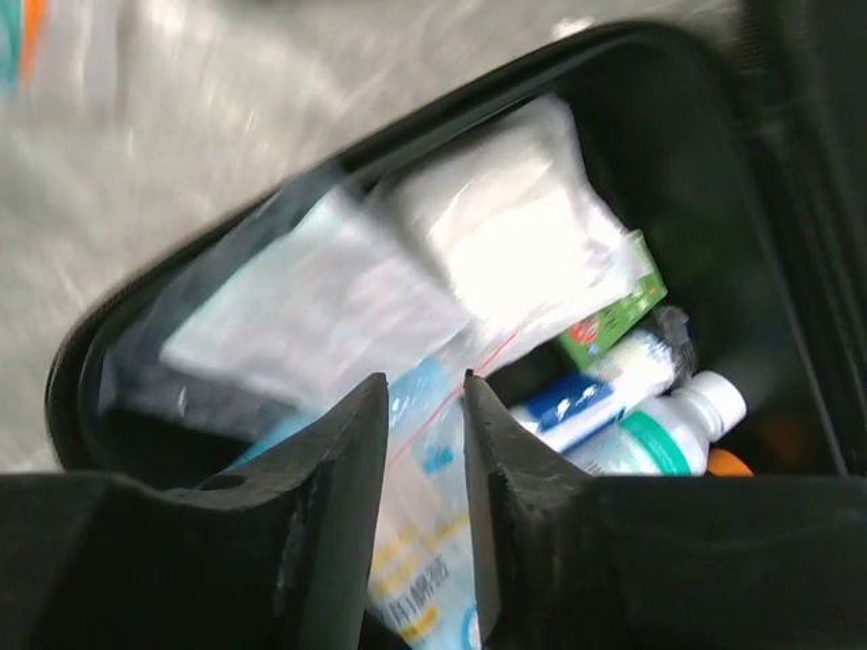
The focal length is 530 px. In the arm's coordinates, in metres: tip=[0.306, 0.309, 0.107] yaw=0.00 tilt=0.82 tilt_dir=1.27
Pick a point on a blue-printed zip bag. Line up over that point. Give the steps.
Blue-printed zip bag: at (427, 542)
Where the gripper would land: (390, 359)
Offset right in the image: about 0.017 m
Offset up in the image: about -0.082 m
Image right, in the arm's axes = (cos(yaw), sin(yaw)) = (cos(0.00), sin(0.00)) = (1.000, 0.000)
Image up, in the arm's axes = (-sin(yaw), cos(yaw)) = (0.000, 1.000)
Move = offset right * image right + offset up * image up = 0.017 * (1.000, 0.000) + (-0.082) * (0.000, 1.000) = (0.017, -0.082) m
Goal = tip + move = (0.306, 0.309) + (0.017, -0.082) = (0.323, 0.227) m
Length of the move = sqrt(0.017^2 + (-0.082)^2) = 0.084 m
Lined up before the move (within 0.02 m)? 0.084 >= 0.02, so no
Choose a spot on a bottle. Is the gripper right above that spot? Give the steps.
Bottle: at (678, 421)
Where the gripper would land: (390, 359)
Offset right in the image: about 0.131 m
Offset up in the image: about -0.036 m
Image right, in the arm's axes = (cos(yaw), sin(yaw)) = (cos(0.00), sin(0.00)) = (1.000, 0.000)
Image up, in the arm's axes = (-sin(yaw), cos(yaw)) = (0.000, 1.000)
Move = offset right * image right + offset up * image up = 0.131 * (1.000, 0.000) + (-0.036) * (0.000, 1.000) = (0.131, -0.036) m
Goal = tip + move = (0.306, 0.309) + (0.131, -0.036) = (0.437, 0.273) m
Length of the move = sqrt(0.131^2 + (-0.036)^2) = 0.136 m
Lined up (within 0.02 m)? 0.136 >= 0.02, so no
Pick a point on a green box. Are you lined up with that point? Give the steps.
Green box: at (617, 318)
Where the gripper would land: (390, 359)
Offset right in the image: about 0.107 m
Offset up in the image: about 0.010 m
Image right, in the arm's axes = (cos(yaw), sin(yaw)) = (cos(0.00), sin(0.00)) = (1.000, 0.000)
Image up, in the arm's axes = (-sin(yaw), cos(yaw)) = (0.000, 1.000)
Move = offset right * image right + offset up * image up = 0.107 * (1.000, 0.000) + 0.010 * (0.000, 1.000) = (0.107, 0.010) m
Goal = tip + move = (0.306, 0.309) + (0.107, 0.010) = (0.413, 0.319) m
Length of the move = sqrt(0.107^2 + 0.010^2) = 0.107 m
Lined up (within 0.02 m)? 0.107 >= 0.02, so no
